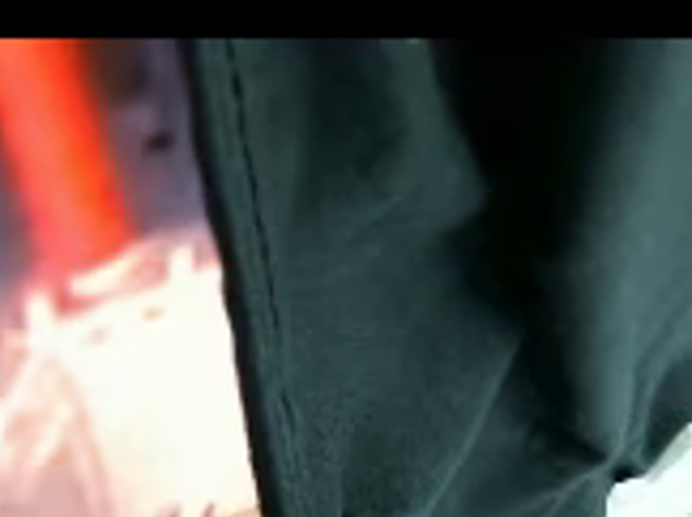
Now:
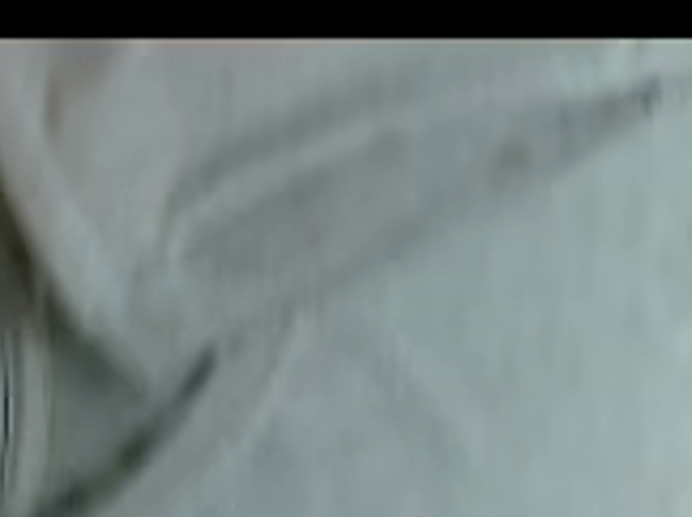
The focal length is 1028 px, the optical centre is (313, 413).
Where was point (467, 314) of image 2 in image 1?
out of view
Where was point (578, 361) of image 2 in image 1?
out of view
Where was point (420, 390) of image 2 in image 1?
out of view
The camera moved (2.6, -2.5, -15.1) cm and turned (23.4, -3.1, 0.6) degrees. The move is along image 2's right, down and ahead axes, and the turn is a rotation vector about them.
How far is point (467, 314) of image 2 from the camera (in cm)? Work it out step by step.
Match in image 1: out of view, so can't triangulate
Depth by eye ≈ 33.1 cm
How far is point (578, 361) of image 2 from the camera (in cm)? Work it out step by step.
Match in image 1: out of view, so can't triangulate
Depth by eye ≈ 37.8 cm
